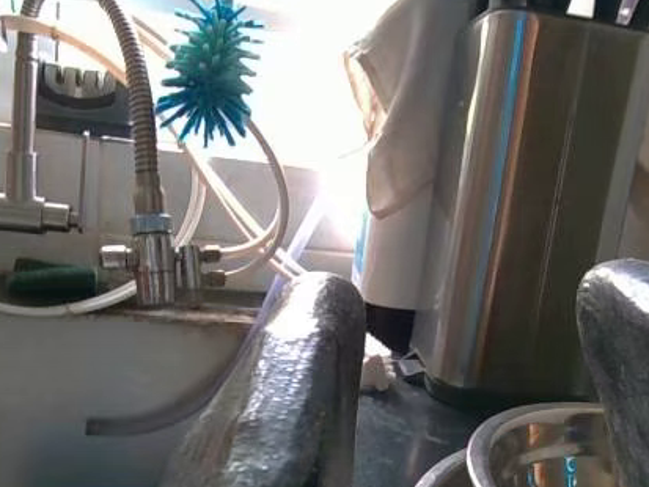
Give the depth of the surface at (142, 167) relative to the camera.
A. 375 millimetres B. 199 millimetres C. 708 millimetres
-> A
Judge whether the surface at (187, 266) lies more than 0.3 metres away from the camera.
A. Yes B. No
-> A
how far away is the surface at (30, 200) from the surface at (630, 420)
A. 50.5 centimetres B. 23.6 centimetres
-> A
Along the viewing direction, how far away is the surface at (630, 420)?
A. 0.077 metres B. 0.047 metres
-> A
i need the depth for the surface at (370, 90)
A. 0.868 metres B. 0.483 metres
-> B
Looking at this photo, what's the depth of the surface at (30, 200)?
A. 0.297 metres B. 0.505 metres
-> B
